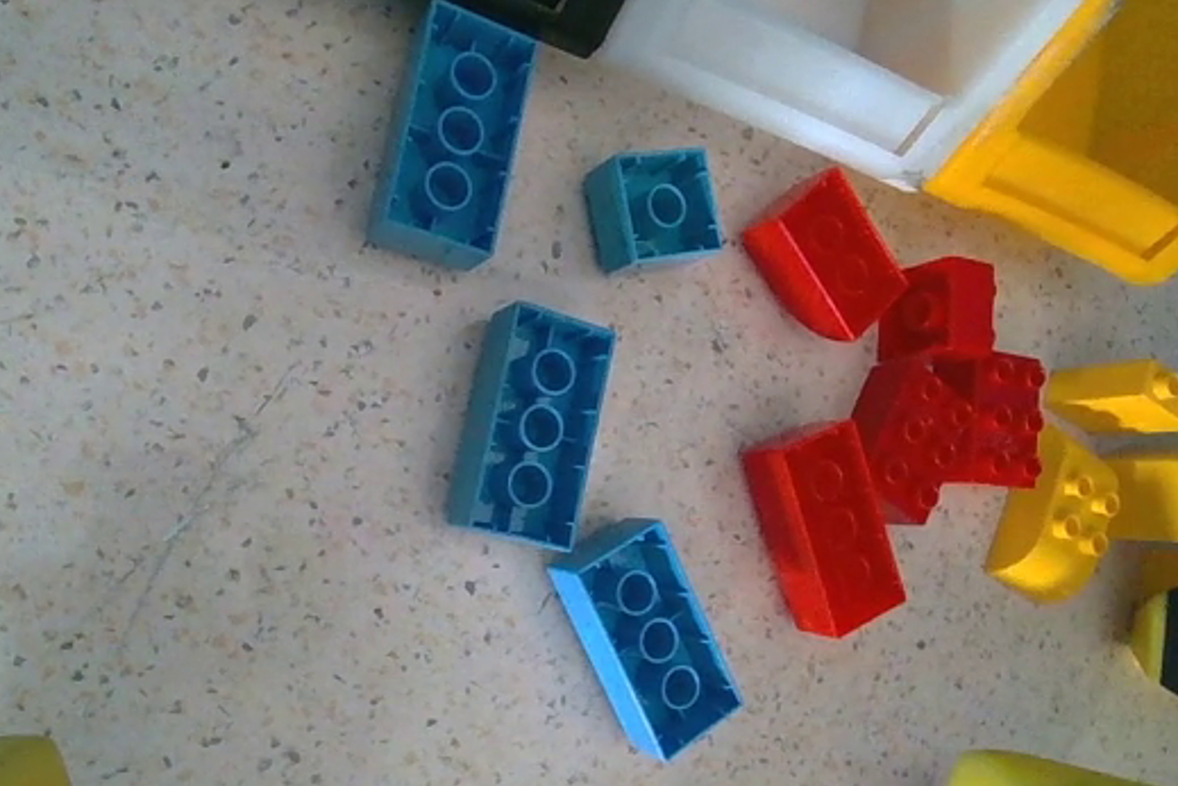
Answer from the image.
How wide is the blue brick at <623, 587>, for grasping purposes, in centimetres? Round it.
4 centimetres
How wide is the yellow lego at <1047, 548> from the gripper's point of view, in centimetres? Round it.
4 centimetres
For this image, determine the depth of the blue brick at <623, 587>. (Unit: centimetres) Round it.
26 centimetres
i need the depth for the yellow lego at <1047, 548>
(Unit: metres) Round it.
0.32 metres
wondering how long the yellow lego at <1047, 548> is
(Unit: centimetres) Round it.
6 centimetres
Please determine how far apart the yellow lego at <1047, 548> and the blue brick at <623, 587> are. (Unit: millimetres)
174 millimetres
